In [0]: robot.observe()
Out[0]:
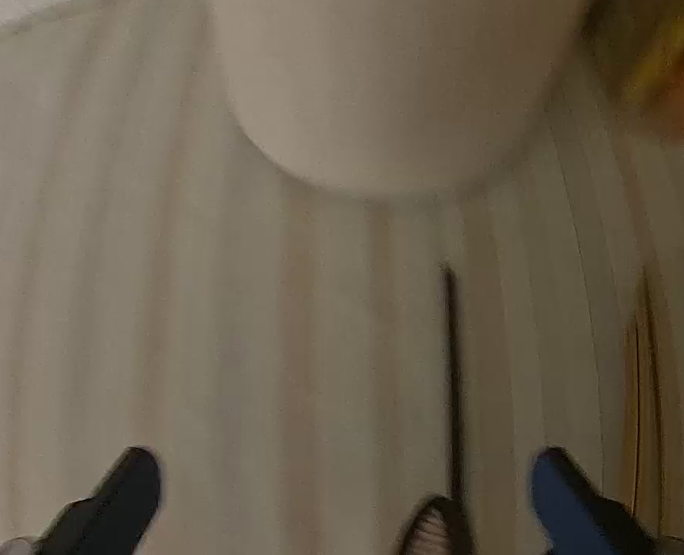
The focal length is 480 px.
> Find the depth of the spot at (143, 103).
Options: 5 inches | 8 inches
8 inches
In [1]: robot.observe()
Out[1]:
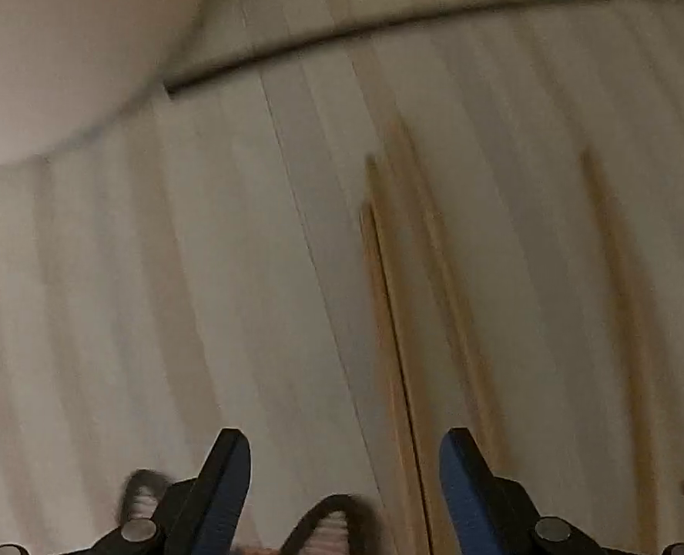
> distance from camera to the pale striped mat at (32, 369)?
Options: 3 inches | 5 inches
5 inches
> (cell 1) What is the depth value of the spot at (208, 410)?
5 inches
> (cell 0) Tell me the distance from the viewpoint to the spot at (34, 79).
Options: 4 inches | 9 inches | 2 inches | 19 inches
9 inches
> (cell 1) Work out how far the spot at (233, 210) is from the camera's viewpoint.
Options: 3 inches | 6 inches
6 inches
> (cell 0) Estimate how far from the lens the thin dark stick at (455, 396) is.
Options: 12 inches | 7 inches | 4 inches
7 inches
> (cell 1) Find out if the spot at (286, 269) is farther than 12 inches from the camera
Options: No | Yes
No
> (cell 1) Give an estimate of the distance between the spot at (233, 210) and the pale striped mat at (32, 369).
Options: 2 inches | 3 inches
3 inches
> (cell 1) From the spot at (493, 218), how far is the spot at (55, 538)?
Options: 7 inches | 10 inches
7 inches
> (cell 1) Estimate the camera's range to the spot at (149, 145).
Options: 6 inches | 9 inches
6 inches
